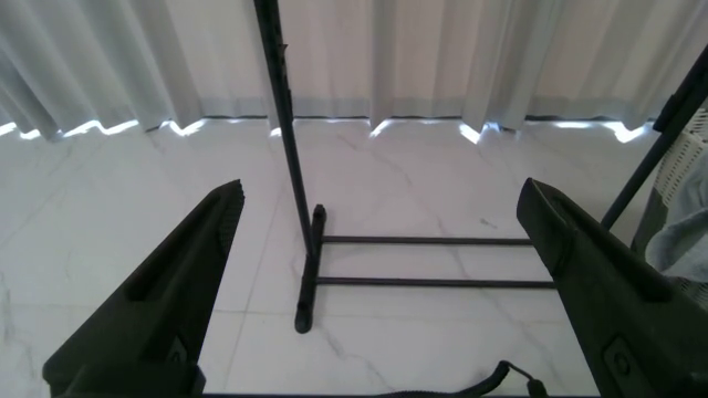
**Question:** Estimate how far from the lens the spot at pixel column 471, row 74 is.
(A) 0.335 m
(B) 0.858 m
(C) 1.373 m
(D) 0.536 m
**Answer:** C

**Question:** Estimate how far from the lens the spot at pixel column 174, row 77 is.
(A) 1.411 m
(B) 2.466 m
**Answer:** A

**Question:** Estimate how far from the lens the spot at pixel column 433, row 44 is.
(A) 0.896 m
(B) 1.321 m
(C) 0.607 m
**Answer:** B

